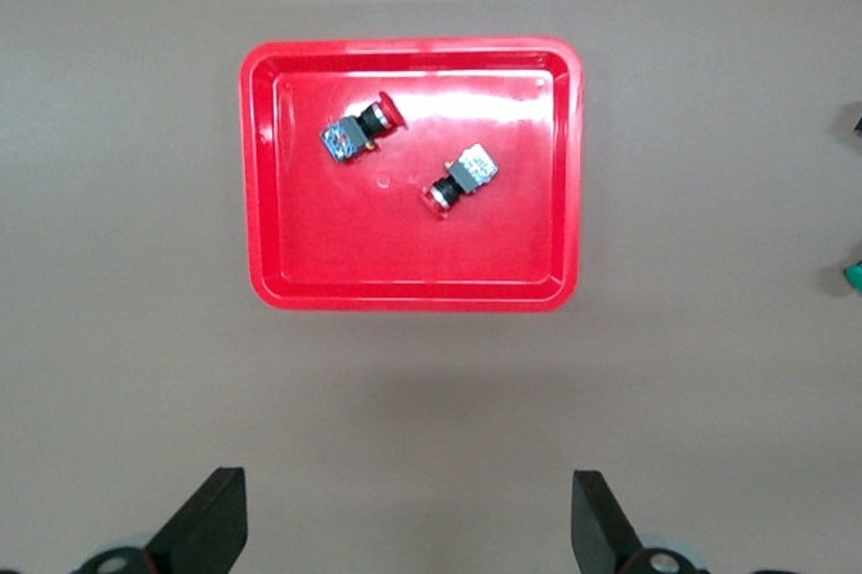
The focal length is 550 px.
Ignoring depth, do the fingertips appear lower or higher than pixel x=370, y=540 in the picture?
Higher.
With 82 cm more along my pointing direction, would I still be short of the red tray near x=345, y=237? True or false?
False.
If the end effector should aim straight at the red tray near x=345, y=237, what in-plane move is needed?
9.6 cm left and 6.3 cm up.
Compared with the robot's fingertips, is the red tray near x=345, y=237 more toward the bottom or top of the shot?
Top.
